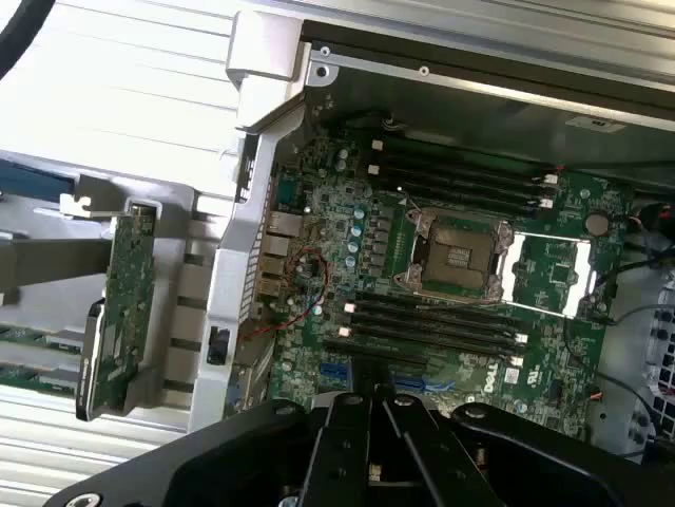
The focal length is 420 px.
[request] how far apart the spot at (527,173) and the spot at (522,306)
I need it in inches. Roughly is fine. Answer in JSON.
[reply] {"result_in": 4}
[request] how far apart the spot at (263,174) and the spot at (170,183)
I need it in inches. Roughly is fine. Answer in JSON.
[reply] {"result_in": 7}
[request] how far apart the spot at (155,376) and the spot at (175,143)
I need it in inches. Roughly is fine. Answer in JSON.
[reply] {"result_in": 8}
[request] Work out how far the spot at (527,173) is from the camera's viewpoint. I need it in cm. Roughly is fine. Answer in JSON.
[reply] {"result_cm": 35}
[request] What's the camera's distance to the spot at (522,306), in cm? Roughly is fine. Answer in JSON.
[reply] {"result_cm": 35}
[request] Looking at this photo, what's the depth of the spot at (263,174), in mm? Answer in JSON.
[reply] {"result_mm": 221}
